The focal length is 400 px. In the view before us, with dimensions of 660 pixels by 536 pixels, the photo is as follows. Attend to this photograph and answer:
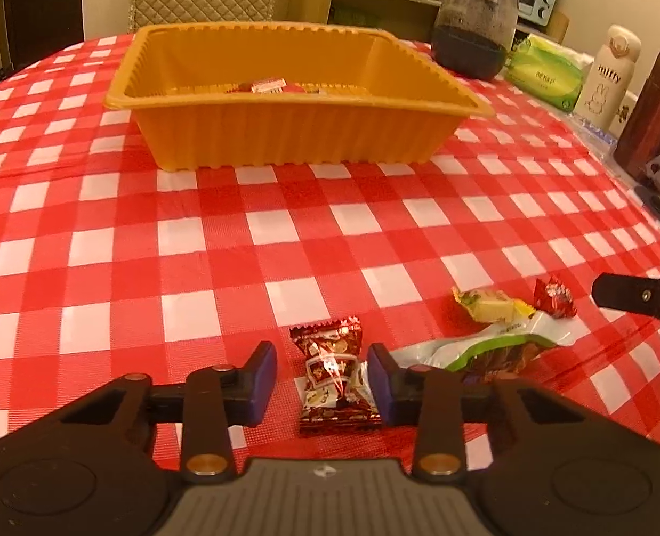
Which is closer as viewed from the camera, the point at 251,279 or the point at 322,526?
the point at 322,526

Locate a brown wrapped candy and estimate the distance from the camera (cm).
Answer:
(334, 380), 15.1 cm

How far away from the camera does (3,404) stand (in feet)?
0.43

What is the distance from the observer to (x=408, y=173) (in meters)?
0.31

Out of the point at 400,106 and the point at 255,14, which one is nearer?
the point at 400,106

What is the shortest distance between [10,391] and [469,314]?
248mm

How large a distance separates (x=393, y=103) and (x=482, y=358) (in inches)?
6.58

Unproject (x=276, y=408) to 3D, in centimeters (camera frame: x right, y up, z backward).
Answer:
(-2.3, -6.1, -16.3)

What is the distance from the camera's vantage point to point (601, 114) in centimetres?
47.9

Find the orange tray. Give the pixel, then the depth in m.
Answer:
[281, 140], 0.261 m

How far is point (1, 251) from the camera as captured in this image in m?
0.18

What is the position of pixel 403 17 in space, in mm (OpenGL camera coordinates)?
(285, 955, -1291)

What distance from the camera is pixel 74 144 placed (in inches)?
10.41

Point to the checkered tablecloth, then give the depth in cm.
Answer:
[67,247], 19.9 cm

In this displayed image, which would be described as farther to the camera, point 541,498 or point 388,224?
point 388,224

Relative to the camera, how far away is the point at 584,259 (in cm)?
27.8

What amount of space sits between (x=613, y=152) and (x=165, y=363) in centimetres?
64.4

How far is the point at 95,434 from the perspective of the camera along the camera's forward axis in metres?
0.06

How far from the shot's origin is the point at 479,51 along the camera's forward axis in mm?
506

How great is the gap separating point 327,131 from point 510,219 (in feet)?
0.52
